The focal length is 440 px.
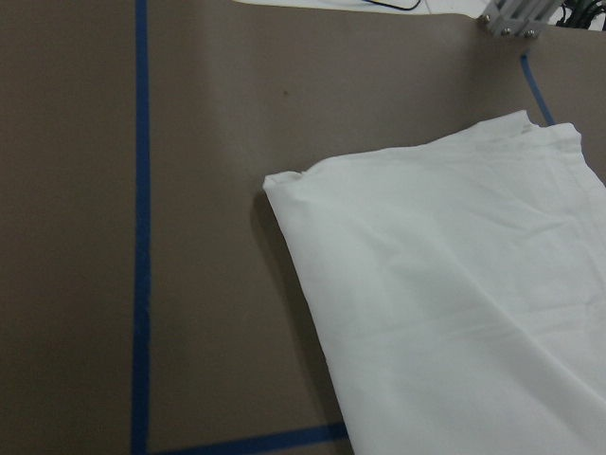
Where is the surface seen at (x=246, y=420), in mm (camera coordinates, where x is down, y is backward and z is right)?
(117, -270, -35)

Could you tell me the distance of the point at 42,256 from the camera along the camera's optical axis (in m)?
0.282

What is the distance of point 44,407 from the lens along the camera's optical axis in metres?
0.250

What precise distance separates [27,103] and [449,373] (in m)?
0.361

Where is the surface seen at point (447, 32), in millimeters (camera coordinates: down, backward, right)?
(-209, -466, 152)

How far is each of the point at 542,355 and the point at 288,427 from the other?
20.0 centimetres

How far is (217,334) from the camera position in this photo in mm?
287

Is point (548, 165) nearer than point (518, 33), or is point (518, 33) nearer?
point (548, 165)

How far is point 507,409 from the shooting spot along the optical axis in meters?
0.309

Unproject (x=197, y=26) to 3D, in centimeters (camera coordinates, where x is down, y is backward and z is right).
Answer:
(-18.0, -38.9, -9.4)

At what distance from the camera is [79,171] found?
12.22 inches

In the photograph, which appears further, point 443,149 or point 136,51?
point 443,149

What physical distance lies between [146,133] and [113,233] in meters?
0.085

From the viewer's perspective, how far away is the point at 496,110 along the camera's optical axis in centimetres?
43.5

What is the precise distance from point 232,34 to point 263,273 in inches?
8.86

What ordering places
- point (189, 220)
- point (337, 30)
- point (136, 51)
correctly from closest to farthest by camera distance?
1. point (189, 220)
2. point (136, 51)
3. point (337, 30)

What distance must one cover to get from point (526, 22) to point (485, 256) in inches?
11.96

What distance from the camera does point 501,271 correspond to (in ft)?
1.175

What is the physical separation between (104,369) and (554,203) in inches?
15.39

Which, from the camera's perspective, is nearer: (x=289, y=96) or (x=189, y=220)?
(x=189, y=220)

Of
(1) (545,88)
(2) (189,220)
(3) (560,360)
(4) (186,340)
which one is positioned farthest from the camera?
(1) (545,88)

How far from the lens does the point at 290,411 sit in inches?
10.90

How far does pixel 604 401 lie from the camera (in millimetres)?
325
